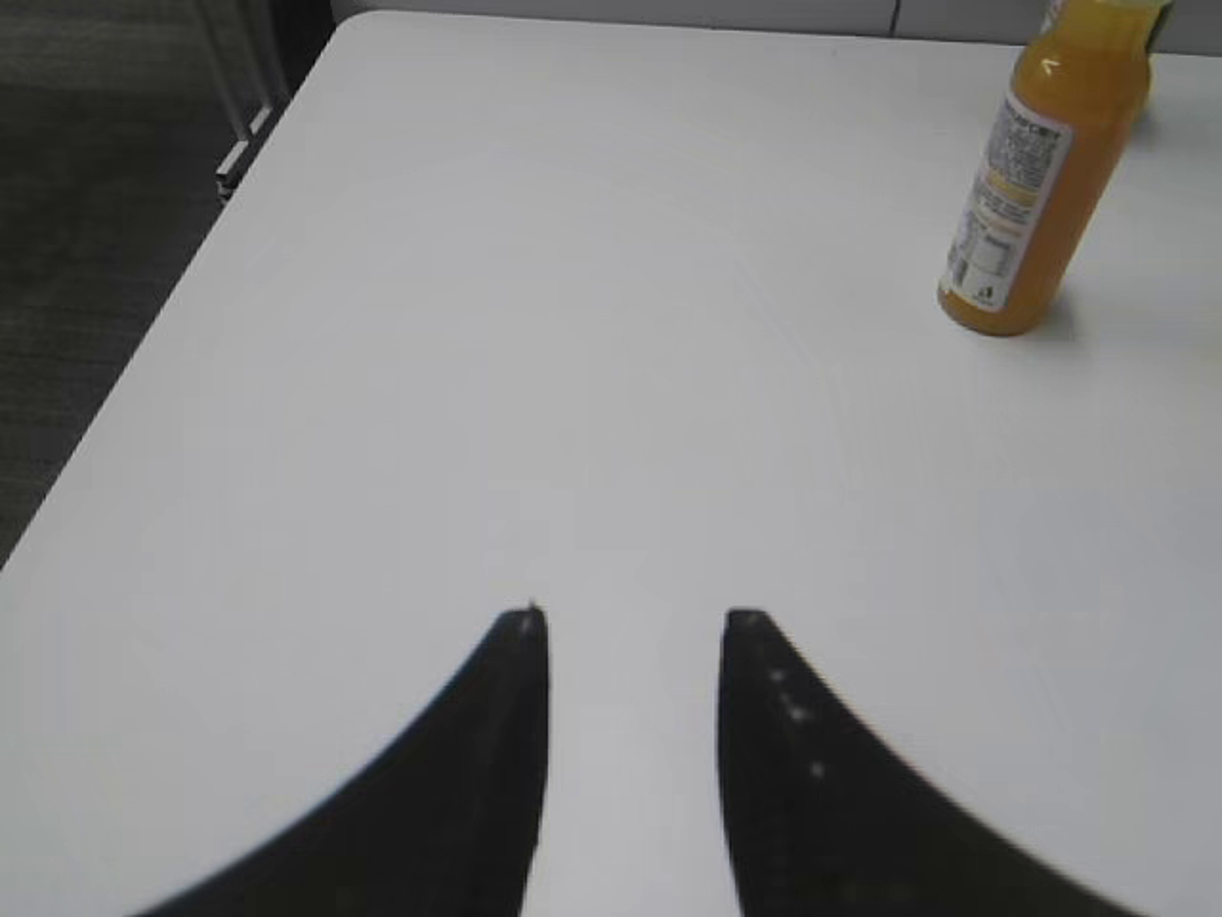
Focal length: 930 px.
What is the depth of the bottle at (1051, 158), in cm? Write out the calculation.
Real size ≈ 5.1 cm
Endpoints: (990, 136), (1106, 179)
Apparent size = √((1106 - 990)² + (179 - 136)²) = 124 px
Distance from the camera = focal length × real size / apparent size = 930 × 5.1 / 124 = 38.2 cm
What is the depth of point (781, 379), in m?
0.462
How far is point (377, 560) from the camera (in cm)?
40.5
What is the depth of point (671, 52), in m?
0.665
